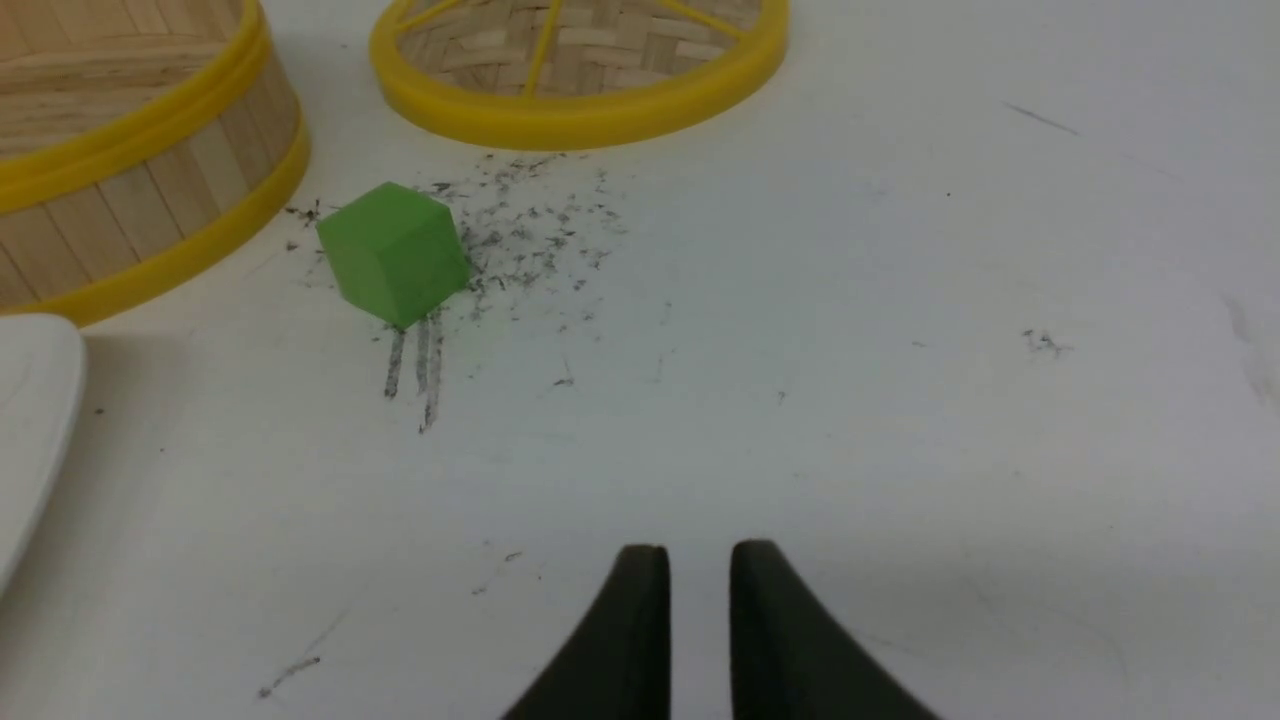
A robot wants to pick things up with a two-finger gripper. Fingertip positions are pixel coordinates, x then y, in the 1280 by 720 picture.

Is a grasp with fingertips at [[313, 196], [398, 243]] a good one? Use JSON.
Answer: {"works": false, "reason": "finger_hits_object"}

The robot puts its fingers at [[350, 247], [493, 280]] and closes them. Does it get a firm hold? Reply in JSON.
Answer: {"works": true}

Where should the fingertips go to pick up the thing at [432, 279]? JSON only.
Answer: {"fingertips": [[310, 300], [491, 248]]}

